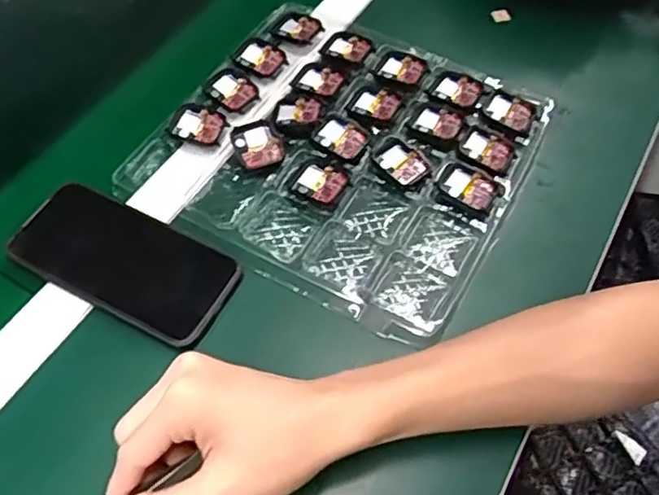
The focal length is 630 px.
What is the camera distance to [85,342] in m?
0.53

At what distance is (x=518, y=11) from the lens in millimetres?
596

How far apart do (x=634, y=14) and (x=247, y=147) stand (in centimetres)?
40.2

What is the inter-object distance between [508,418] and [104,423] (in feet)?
1.17

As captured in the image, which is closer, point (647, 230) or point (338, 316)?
point (338, 316)

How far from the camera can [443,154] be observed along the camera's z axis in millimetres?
513

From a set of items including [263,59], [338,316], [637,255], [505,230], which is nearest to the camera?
[338,316]

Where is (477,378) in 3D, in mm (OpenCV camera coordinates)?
(87, 77, 367)

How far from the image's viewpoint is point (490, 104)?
530 mm

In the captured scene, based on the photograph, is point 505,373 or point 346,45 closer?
point 505,373

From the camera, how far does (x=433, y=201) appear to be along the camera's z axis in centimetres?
48.7

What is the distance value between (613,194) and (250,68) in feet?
1.08

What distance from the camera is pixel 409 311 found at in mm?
442

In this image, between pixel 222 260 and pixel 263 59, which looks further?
pixel 263 59

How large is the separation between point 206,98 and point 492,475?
37.0cm

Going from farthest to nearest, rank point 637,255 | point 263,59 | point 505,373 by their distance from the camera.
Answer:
point 637,255
point 263,59
point 505,373

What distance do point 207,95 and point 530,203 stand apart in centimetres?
28.6

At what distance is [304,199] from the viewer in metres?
0.49

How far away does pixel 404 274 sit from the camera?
1.511 feet

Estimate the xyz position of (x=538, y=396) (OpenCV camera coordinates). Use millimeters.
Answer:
(124, 89, 373)

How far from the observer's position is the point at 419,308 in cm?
44.4

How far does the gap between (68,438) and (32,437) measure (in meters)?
0.03

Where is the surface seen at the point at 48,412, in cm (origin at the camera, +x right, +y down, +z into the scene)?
(-24.1, 14.1, 54.1)
